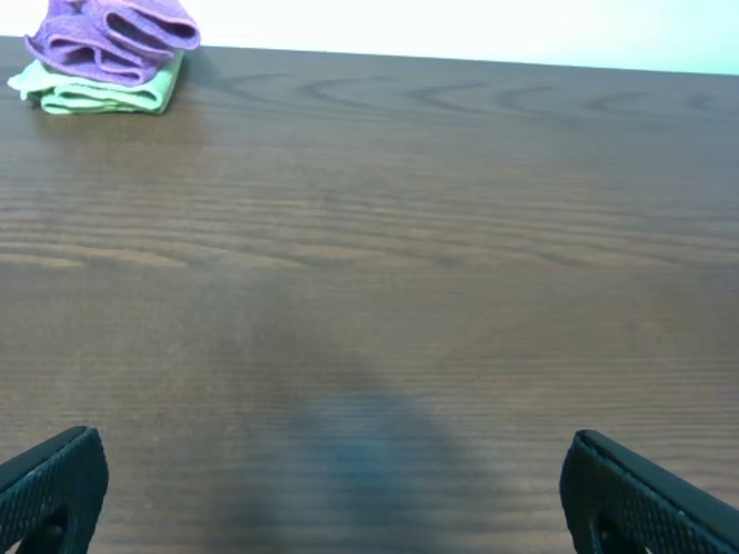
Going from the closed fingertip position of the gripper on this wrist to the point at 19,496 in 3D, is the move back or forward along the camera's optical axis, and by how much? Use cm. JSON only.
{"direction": "back", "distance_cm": 2.8}

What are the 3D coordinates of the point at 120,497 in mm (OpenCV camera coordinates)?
(-108, 96, 207)

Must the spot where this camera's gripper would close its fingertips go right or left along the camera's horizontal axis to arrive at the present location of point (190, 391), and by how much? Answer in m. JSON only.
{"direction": "left", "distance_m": 0.083}

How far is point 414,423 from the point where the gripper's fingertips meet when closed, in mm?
168

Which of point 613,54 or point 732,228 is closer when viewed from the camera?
point 732,228

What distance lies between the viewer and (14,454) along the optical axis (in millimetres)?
211

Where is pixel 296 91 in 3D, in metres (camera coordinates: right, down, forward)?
(-0.073, -0.184, 0.492)

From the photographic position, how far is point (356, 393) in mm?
262

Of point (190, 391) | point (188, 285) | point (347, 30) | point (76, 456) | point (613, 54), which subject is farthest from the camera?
point (613, 54)

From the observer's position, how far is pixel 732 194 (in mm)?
461

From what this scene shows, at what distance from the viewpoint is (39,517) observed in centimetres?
7.2

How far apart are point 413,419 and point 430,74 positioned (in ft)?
1.405

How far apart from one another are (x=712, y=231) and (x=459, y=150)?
210mm

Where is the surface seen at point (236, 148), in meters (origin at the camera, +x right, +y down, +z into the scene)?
(-0.111, -0.107, 0.407)

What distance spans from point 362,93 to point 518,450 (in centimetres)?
38.1

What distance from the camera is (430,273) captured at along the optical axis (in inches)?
13.16

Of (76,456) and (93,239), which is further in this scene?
(93,239)

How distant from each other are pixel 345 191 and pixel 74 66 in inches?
9.57

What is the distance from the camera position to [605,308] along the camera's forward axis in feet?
1.098

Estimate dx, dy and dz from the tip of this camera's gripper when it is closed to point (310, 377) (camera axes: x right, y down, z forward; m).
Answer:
(-0.023, 0.020, 0.170)

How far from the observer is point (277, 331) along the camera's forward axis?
282 mm

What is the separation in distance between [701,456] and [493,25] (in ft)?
1.679

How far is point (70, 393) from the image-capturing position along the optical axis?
0.236 m

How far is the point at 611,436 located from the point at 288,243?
0.717 feet

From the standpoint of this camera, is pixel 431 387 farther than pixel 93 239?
No

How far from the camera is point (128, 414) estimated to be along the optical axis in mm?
233

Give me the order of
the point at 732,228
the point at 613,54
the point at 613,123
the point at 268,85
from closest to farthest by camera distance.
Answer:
the point at 732,228 → the point at 268,85 → the point at 613,123 → the point at 613,54
